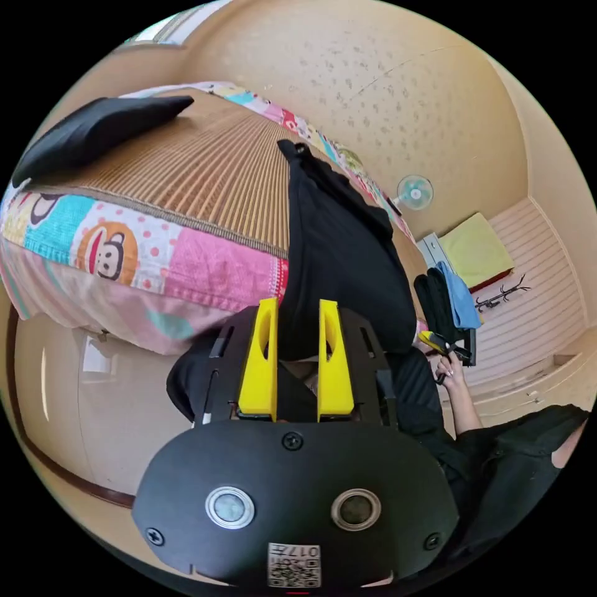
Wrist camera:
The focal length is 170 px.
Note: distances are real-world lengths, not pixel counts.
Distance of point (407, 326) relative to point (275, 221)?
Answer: My estimate is 44.5 cm.
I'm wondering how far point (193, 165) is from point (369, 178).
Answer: Approximately 179.0 cm.
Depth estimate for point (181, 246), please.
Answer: The camera is 15.4 cm from point (181, 246).
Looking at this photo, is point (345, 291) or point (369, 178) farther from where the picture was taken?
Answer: point (369, 178)
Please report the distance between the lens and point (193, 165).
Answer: Estimated at 19.7 cm.
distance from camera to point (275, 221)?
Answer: The depth is 26.4 cm.
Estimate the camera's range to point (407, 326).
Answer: I'd estimate 45.2 cm.
